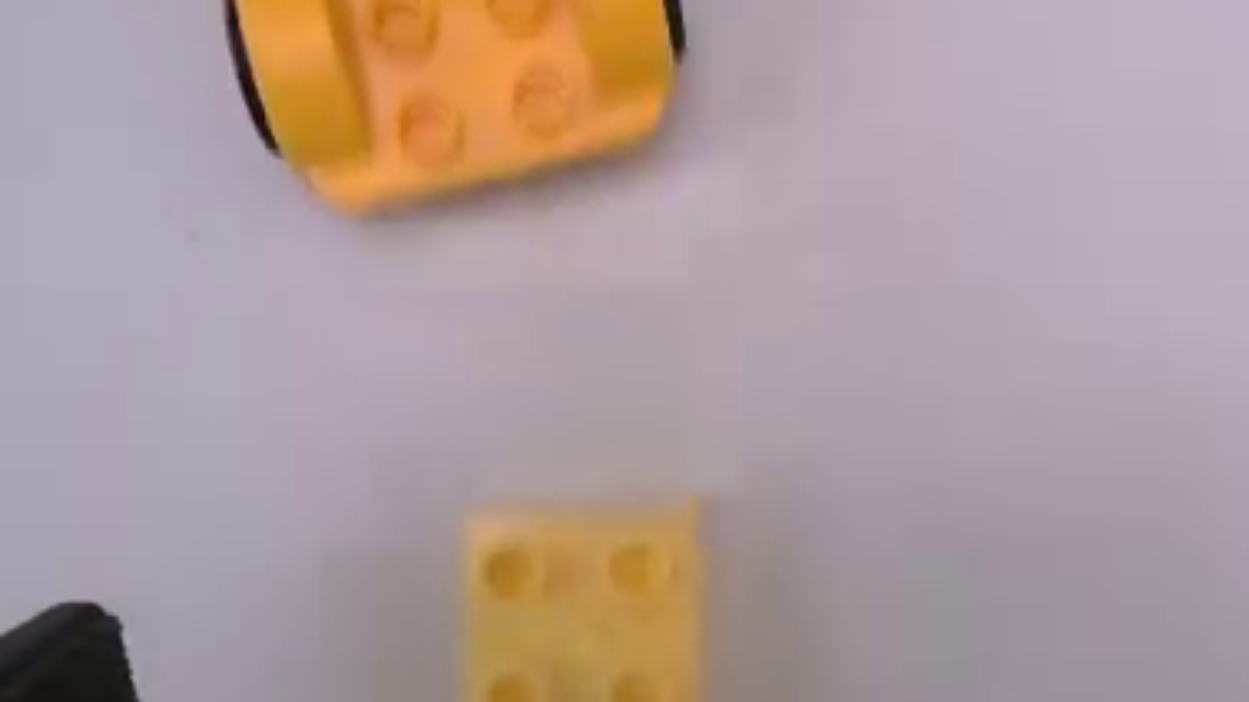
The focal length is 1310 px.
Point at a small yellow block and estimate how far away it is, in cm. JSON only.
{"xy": [581, 680], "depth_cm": 16.6}
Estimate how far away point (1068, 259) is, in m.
0.205
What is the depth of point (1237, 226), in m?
0.209
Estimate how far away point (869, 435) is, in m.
0.198
